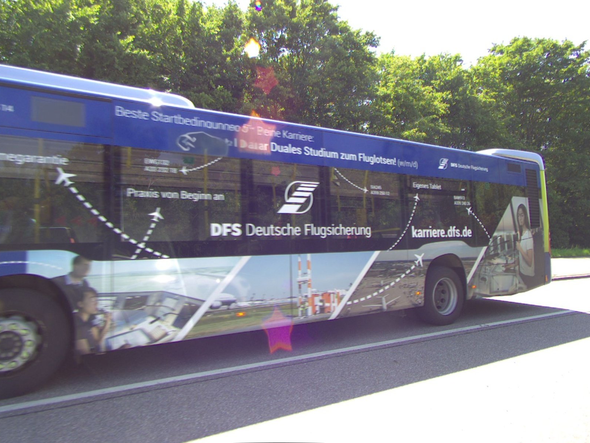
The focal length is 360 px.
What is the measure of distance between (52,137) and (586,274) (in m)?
17.3

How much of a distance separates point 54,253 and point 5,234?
0.41 meters

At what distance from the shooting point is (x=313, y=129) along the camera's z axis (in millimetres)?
4959

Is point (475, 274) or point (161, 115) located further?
point (475, 274)

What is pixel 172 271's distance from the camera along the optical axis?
3.87 meters

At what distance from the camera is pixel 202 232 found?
4.11 m

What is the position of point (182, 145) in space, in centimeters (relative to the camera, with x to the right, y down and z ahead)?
(-126, -82, 401)

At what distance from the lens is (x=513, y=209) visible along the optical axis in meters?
7.47

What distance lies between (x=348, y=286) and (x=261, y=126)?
239 centimetres

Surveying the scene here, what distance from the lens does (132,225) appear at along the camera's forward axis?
3.70m

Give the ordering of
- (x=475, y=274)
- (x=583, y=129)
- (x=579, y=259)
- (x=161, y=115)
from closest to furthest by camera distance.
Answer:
(x=161, y=115) → (x=475, y=274) → (x=579, y=259) → (x=583, y=129)

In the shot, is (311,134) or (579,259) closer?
(311,134)

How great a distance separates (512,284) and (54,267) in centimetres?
747

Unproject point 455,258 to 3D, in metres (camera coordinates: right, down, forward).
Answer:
(3.09, 0.69, 7.13)

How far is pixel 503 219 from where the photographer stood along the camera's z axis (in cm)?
743

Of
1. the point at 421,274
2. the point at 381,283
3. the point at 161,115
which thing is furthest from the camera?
the point at 421,274

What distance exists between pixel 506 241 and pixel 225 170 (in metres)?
5.50

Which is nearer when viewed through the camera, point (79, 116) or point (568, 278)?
point (79, 116)

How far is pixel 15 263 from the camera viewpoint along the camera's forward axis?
319 cm

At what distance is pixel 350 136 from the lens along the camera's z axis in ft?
17.3

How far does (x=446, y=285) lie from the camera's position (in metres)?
6.12

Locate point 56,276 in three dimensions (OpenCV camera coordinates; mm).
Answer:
(-2232, 495, 3314)

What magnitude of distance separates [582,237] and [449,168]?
113ft
